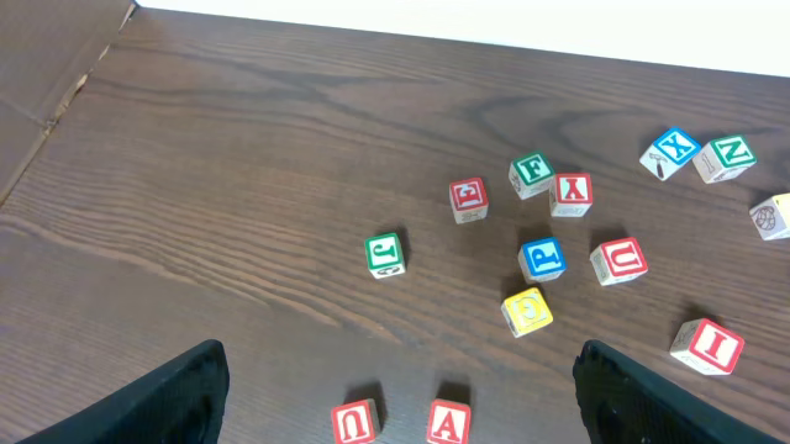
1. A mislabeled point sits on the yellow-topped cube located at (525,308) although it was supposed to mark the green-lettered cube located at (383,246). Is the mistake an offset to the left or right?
right
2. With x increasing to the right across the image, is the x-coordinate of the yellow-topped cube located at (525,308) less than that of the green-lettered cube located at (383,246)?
no
